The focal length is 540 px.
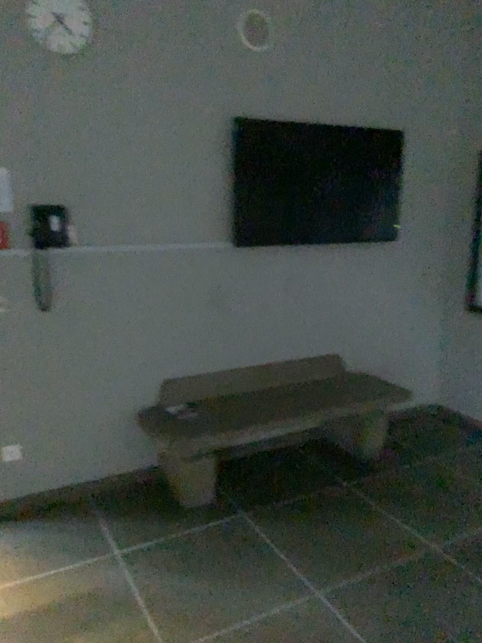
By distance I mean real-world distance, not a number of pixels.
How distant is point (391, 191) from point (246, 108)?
3.86 feet

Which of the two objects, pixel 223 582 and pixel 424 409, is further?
pixel 424 409

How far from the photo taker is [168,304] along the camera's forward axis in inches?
125

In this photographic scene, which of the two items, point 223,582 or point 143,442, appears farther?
point 143,442

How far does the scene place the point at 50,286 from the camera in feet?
9.33

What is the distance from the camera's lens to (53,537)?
8.92ft

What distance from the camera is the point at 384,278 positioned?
3.88 meters

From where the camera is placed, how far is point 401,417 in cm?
418

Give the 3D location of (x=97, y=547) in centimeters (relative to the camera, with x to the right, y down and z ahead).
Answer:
(-69, 114, 264)

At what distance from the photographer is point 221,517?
2.89m

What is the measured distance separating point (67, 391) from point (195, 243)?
1109mm

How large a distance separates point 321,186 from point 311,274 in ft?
1.87

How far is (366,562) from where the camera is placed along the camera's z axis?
254 cm

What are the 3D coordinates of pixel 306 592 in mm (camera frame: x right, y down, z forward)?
(287, 1207, 2346)

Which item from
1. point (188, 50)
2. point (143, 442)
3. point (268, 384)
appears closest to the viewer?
point (188, 50)

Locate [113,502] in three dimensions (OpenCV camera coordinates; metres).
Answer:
(-0.71, 1.05, 3.03)

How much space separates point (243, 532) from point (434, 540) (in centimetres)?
96

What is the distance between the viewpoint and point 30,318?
282cm

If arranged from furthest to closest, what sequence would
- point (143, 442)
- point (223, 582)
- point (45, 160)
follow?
point (143, 442), point (45, 160), point (223, 582)

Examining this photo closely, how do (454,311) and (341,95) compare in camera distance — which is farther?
(454,311)

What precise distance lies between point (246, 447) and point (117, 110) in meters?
1.94

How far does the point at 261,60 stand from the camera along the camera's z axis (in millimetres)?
3150

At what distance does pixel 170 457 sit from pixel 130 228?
49.9 inches
